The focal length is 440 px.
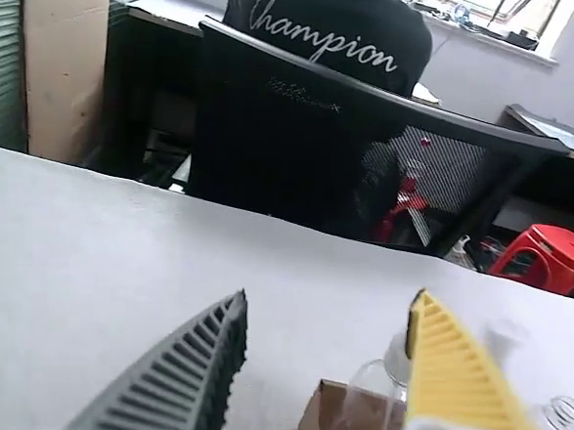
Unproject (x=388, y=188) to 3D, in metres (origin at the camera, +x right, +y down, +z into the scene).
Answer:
(0.139, -0.037, 0.604)

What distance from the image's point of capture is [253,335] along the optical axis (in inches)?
14.73

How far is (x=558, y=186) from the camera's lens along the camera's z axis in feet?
6.657

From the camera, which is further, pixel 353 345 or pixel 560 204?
pixel 560 204

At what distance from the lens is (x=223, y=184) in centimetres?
64.9

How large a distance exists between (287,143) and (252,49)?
0.437 feet

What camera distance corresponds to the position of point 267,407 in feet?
1.054

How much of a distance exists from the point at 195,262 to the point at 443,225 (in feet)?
1.342

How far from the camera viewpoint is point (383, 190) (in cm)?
60.8

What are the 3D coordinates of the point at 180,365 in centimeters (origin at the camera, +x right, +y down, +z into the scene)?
(-2.3, 3.3, 9.6)

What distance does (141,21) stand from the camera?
1.679 meters

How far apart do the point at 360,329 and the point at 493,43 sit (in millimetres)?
2189

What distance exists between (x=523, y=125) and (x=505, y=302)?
1.882m

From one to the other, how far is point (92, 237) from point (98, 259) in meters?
0.031

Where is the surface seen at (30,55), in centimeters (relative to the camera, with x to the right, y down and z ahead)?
(-53.9, -33.7, 92.2)

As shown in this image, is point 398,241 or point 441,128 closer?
point 441,128

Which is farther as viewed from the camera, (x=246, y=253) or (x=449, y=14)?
(x=449, y=14)

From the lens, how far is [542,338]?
496 mm

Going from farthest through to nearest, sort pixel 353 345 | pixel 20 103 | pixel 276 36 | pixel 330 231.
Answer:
1. pixel 20 103
2. pixel 276 36
3. pixel 330 231
4. pixel 353 345

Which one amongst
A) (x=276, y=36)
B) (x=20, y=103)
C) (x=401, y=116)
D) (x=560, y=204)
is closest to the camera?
(x=401, y=116)

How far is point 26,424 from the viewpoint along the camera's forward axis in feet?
0.859

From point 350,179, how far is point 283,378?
31.7 cm

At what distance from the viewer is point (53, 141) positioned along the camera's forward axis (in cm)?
113.1
